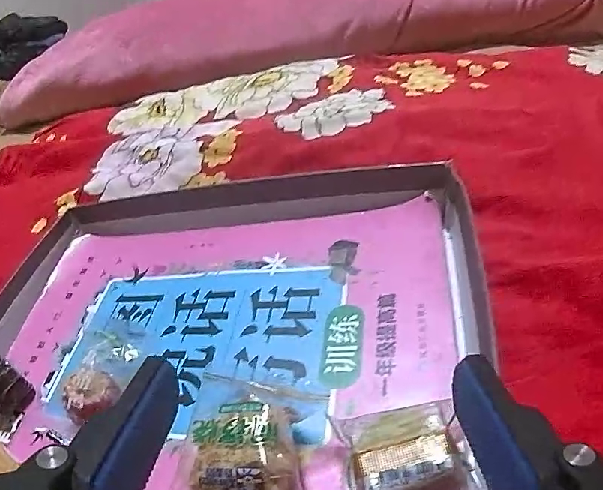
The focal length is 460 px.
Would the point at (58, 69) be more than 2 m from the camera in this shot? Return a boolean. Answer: False
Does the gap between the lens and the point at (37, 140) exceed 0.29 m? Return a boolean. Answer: True
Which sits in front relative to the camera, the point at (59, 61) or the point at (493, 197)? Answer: point at (493, 197)
